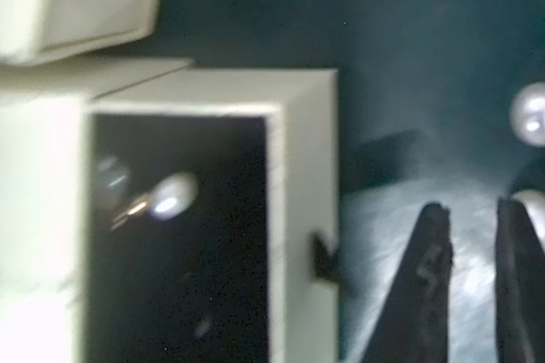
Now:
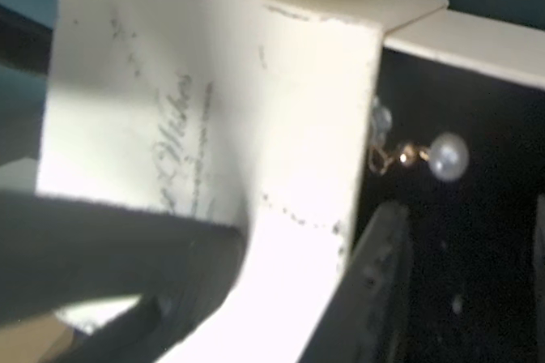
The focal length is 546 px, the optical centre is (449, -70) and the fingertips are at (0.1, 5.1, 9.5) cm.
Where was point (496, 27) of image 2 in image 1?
[223, 75]
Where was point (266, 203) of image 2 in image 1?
out of view
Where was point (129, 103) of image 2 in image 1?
out of view
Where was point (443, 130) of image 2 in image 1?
[169, 174]
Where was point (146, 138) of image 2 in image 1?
out of view
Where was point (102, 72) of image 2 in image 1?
out of view
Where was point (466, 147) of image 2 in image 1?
[195, 183]
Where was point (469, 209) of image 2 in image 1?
[204, 238]
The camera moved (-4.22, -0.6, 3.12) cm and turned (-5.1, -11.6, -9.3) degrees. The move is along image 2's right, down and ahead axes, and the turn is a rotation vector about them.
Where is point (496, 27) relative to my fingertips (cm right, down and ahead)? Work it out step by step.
Match in image 1: (223, 75)
Lens distortion: small
Without the rotation = (223, 75) rotated by (5.1, 11.6, 9.3) degrees = (331, -10)
Shift in x = 331 − 496 = -165 px
Pixels from centre = 331 − 449 = -118 px
Depth = (focal length × move right − pixels from centre × move ahead) / shift = (546 × (-4.22) − (-118) × 3.12) / (-165) = (-2304.12 − (-368.16)) / (-165) = -1935.96 / (-165) = 11.7 cm
Right of the camera ≈ 1.0 cm
Down from the camera ≈ 1.9 cm
From the fingertips = (right, down, depth) − fingertips = (1.0, 1.9, 11.7) − (0.1, 5.1, 9.5) = (0.9, -3.2, 2.2) cm
Between the fingers? no
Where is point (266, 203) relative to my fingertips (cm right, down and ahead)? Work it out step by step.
Match in image 1: out of view, so can't triangulate
Depth ≈ 10.6 cm
Right of the camera ≈ -3.6 cm
Down from the camera ≈ 5.0 cm
From the fingertips = (right, down, depth) − fingertips = (-3.6, 5.0, 10.6) − (0.1, 5.1, 9.5) = (-3.7, -0.1, 1.1) cm
Between the fingers? maybe
